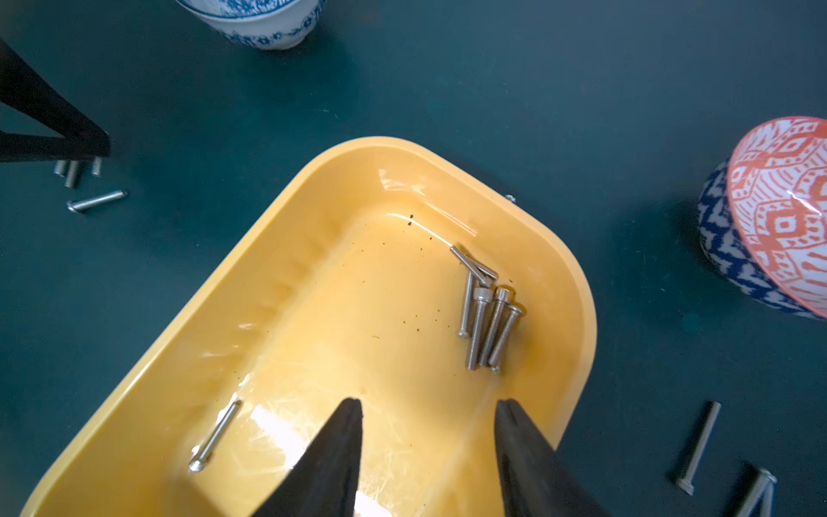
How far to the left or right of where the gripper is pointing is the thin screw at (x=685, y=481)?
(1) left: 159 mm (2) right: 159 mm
(2) right: 159 mm
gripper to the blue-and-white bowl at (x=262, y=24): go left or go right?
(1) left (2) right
(1) left
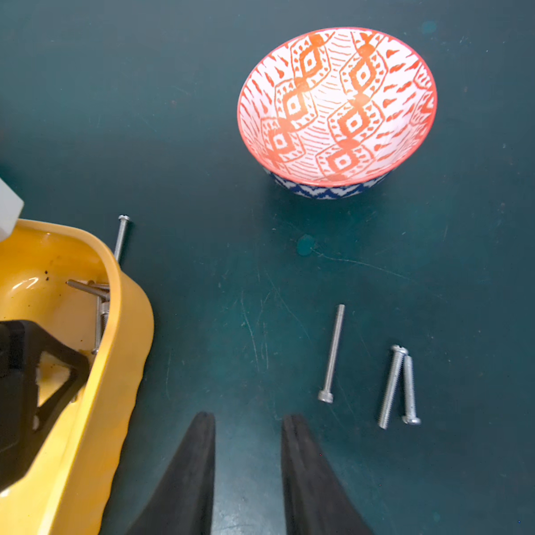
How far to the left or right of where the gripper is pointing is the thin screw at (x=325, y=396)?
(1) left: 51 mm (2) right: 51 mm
(2) right: 51 mm
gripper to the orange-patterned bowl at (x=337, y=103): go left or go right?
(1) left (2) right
(2) right
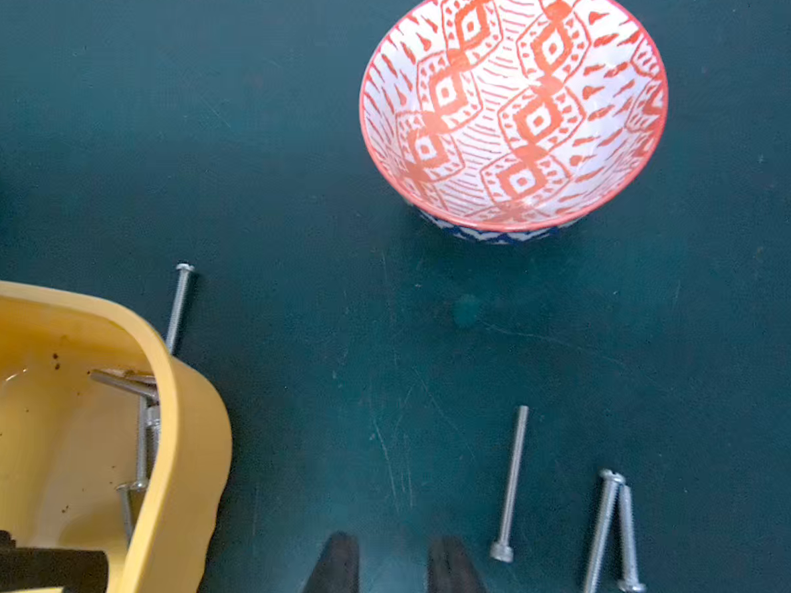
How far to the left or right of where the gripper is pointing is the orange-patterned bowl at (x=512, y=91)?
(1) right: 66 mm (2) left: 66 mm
(1) right: 66 mm
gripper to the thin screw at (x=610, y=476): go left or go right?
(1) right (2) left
(1) right
